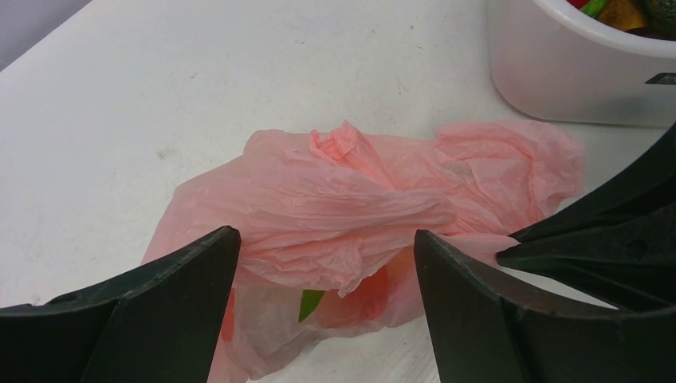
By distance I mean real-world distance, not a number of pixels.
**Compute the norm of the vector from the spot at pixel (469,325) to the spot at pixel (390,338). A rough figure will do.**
25 cm

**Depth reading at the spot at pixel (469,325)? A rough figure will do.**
9 cm

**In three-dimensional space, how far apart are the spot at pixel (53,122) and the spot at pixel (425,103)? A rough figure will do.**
44 cm

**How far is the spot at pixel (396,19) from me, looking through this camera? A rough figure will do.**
41 cm

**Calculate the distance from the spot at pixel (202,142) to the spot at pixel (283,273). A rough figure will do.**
28 cm

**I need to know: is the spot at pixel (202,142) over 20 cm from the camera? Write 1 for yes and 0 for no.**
1

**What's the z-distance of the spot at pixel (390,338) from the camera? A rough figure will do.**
31 cm

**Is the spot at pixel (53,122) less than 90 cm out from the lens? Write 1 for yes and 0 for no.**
1

